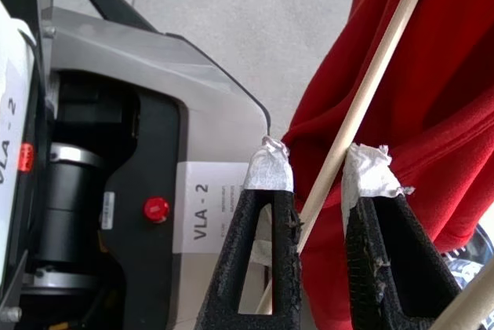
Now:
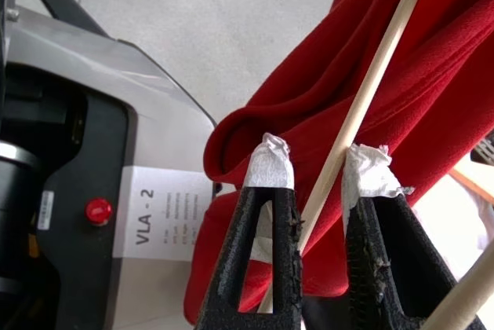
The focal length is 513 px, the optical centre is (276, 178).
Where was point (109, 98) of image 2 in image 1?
[159, 95]
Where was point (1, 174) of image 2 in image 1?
[66, 177]
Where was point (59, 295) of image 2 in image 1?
[126, 291]
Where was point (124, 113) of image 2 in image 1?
[175, 108]
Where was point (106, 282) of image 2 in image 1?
[168, 277]
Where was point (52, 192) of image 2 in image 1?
[112, 193]
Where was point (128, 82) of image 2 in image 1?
[177, 76]
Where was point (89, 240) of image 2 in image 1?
[151, 237]
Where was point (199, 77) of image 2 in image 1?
[256, 57]
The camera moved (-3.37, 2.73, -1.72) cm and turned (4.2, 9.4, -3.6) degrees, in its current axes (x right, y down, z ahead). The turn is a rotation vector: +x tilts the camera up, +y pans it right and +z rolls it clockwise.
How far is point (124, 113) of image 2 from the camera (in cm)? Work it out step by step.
In image 1: (175, 108)
Lens distortion: small
Corrected for the turn = (175, 108) rotated by (-4.2, -9.4, 3.6) degrees = (89, 135)
Disparity in x = 89 - 124 = -35 px
Pixels from centre = 89 - 276 = -187 px
Depth = (focal length · move right - pixels from centre · move ahead) / disparity = (513 · (-3.37) - (-187) · (-1.72)) / (-35) = (-1728.81 - 321.64) / (-35) = -2050.45 / (-35) = 58.6 cm
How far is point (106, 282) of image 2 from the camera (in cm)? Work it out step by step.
In image 1: (168, 277)
Lens distortion: small
Corrected for the turn = (168, 277) rotated by (-4.2, -9.4, 3.6) degrees = (66, 313)
Disparity in x = 66 - 106 = -40 px
Pixels from centre = 66 - 276 = -210 px
Depth = (focal length · move right - pixels from centre · move ahead) / disparity = (513 · (-3.37) - (-210) · (-1.72)) / (-40) = (-1728.81 - 361.2) / (-40) = -2090.01 / (-40) = 52.3 cm
